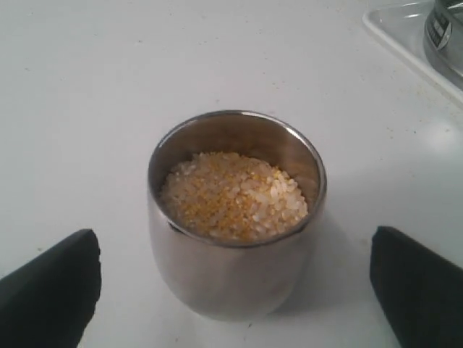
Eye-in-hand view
To line the gripper up with the cup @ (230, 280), it should move 0.2 cm to the left and 1.1 cm down.
